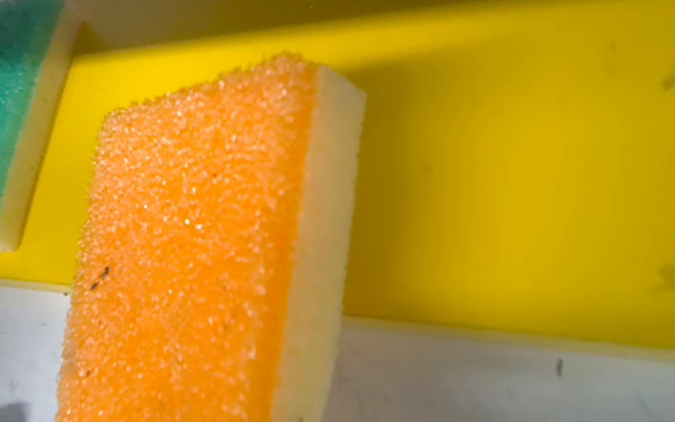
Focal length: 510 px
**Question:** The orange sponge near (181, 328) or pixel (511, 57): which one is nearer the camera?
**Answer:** The orange sponge near (181, 328) is closer to the camera.

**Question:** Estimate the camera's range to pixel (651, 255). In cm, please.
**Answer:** 14.9 cm or so.

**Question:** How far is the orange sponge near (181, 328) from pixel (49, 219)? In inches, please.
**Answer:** I get 5.0 in.

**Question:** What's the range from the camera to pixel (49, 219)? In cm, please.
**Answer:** 18.7 cm from the camera.

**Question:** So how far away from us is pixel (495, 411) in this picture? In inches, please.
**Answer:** I'd say 5.9 in.

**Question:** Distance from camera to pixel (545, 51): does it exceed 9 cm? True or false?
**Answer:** true

